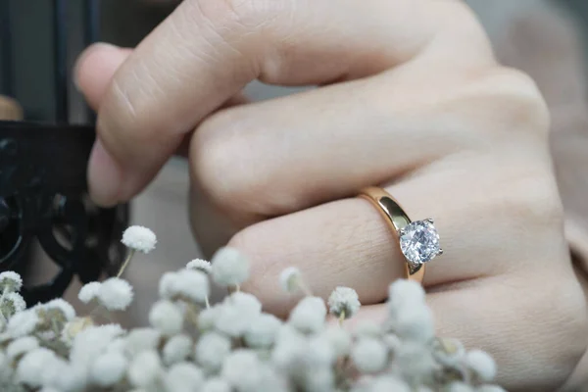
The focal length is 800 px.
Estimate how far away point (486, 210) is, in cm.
14.4
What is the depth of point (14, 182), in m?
0.147
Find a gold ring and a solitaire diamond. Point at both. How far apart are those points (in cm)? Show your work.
Gold ring: pixel (407, 232), depth ≈ 13.8 cm
Solitaire diamond: pixel (419, 241), depth ≈ 13.7 cm
Difference across the image ≈ 0.3 cm
Depth difference = 13.8 − 13.7 = 0.1 cm
Distance = √(difference across the image² + depth difference²) = √(0.3² + 0.1²) = 0.3 cm
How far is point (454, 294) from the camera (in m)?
0.141
